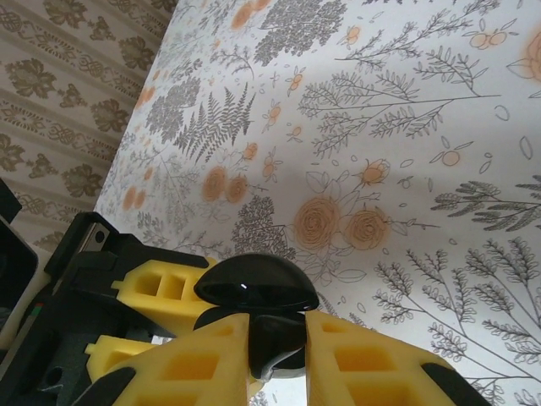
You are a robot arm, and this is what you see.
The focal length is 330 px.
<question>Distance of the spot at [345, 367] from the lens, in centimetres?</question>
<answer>7.2</answer>
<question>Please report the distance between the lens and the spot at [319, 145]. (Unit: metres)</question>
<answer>0.264</answer>
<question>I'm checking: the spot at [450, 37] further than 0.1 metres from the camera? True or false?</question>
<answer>true</answer>
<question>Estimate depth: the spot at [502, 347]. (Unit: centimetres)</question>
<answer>14.7</answer>
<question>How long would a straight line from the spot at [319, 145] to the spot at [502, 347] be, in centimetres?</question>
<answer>17.4</answer>
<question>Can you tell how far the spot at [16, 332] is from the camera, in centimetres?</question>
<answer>13.2</answer>
